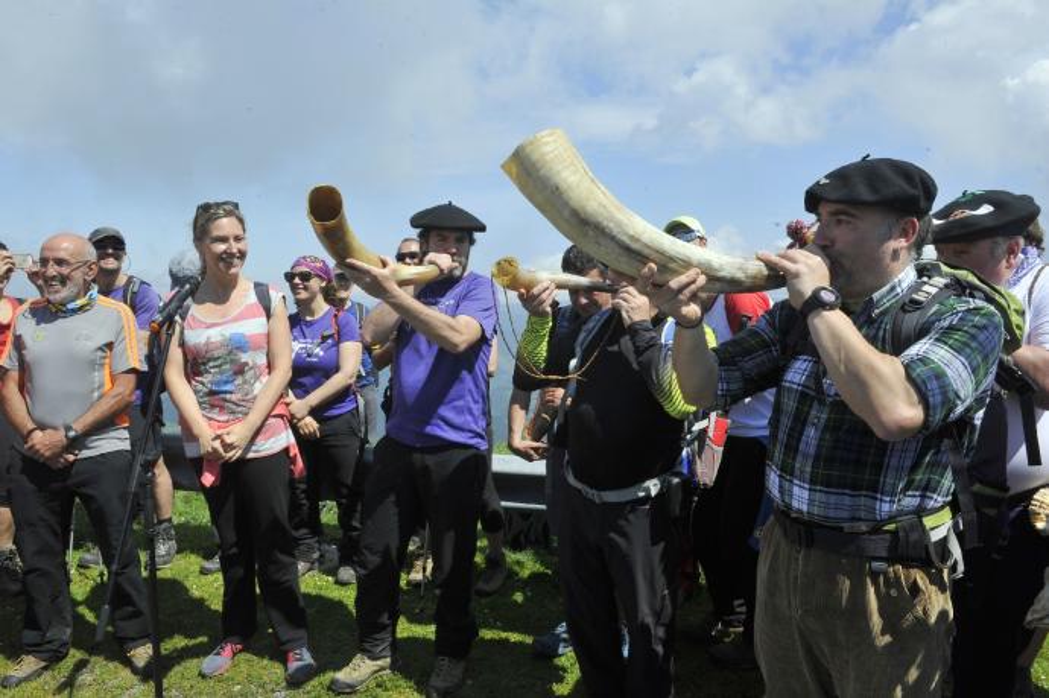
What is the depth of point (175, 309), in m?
3.748
